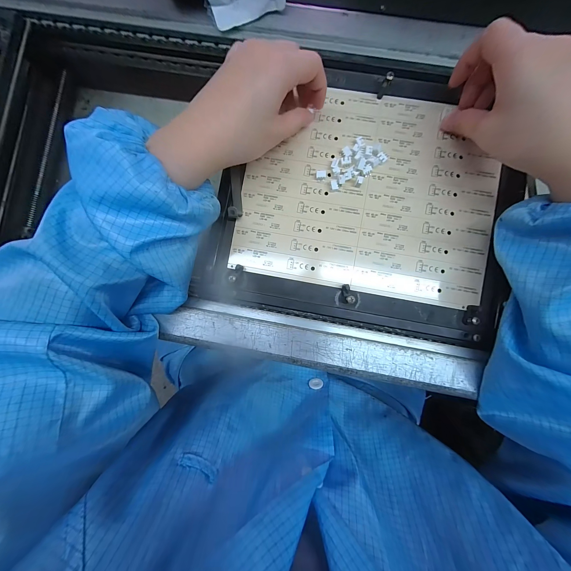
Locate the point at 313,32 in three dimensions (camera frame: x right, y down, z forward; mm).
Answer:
(30, -268, 254)

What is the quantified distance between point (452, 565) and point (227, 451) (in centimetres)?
18.6

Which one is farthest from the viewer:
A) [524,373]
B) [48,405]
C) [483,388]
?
[483,388]

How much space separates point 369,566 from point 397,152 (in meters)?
0.341

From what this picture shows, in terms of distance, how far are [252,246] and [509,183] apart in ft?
0.874

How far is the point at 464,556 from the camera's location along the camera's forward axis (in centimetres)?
16.6

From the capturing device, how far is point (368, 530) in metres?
0.181

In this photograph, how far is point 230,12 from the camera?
24.8cm

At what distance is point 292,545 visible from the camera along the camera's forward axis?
0.504ft

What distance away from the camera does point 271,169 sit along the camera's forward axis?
0.257m

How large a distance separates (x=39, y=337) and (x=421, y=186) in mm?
346

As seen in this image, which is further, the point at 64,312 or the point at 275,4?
the point at 275,4

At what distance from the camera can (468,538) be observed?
17.1 cm

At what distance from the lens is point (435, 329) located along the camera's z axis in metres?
0.236

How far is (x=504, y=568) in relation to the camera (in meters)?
0.151

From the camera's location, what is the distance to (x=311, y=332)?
23.9 centimetres

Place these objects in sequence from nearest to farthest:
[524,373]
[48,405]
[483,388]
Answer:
[48,405]
[524,373]
[483,388]

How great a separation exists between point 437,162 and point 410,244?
90 millimetres

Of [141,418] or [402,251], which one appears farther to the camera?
[402,251]

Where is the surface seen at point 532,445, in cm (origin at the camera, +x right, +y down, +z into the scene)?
(20.1, 13.1, 19.6)

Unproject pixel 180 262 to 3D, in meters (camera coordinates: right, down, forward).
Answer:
(-0.092, -0.020, 0.210)

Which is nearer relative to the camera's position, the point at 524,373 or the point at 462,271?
the point at 524,373

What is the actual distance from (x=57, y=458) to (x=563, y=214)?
0.376 metres
